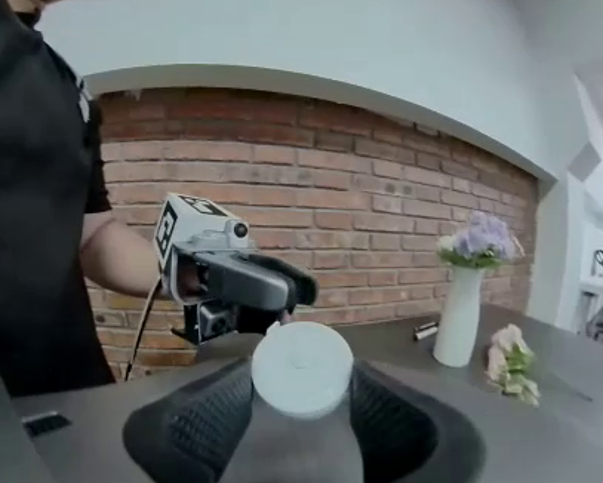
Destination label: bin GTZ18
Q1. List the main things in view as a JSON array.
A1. ["person in dark clothing", "hand-held gripper device", "round white object", "white vase", "flowers", "table", "brick wall"]

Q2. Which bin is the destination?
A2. Bin GTZ18

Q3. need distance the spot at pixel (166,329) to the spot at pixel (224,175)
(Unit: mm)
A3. 457 millimeters

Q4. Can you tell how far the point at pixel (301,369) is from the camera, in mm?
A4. I'd say 97 millimeters.

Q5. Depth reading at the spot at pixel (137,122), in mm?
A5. Roughly 495 millimeters from the viewpoint.

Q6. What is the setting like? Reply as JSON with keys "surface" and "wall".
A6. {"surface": "dark grey tabletop", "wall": "brick"}

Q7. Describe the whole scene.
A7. A round white object is at the front, between two dark gripper fingers, above a dark table. On the left, a person in dark clothes holds a gripper device with black and white markers. A white vase of purple and white flowers stands on the right, with more flowers lying beside it, and a brick wall is behind.

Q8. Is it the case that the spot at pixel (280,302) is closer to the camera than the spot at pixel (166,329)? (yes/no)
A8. yes

